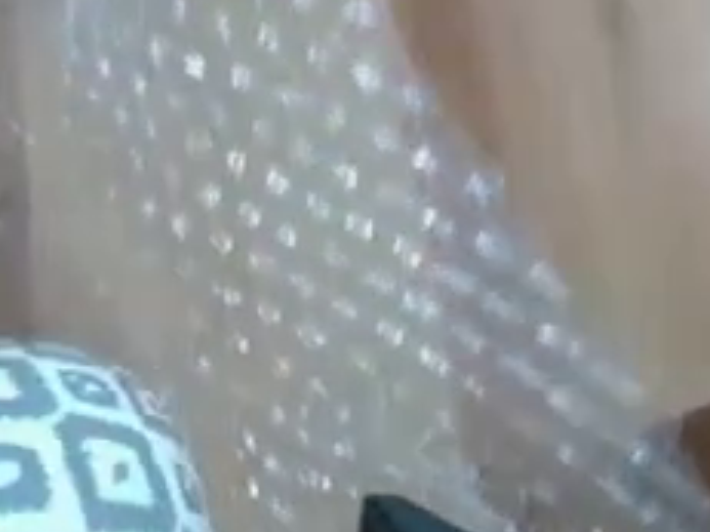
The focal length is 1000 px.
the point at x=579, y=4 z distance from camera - 24.0 cm
